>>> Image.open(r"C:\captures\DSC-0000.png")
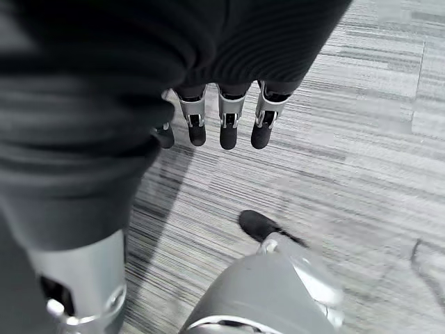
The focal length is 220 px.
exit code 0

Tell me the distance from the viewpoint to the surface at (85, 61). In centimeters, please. 4.3 cm
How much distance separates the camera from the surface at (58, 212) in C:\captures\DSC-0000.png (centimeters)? 5.6 cm
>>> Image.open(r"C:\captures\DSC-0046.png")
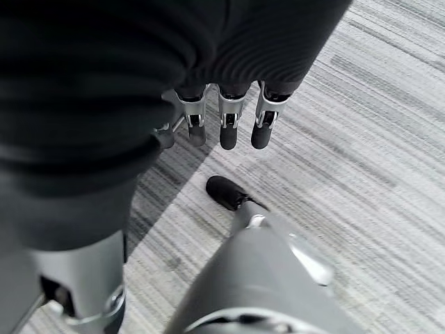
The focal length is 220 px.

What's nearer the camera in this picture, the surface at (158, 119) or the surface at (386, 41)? The surface at (158, 119)
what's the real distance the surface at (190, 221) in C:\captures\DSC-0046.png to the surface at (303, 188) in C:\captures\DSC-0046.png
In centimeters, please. 29.0 cm
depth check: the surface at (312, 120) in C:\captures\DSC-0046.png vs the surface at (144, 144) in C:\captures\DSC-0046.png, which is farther The surface at (312, 120) in C:\captures\DSC-0046.png
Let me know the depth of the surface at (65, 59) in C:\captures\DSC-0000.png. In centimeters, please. 4.1 cm
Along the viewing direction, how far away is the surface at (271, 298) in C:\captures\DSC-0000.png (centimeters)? 15.9 cm
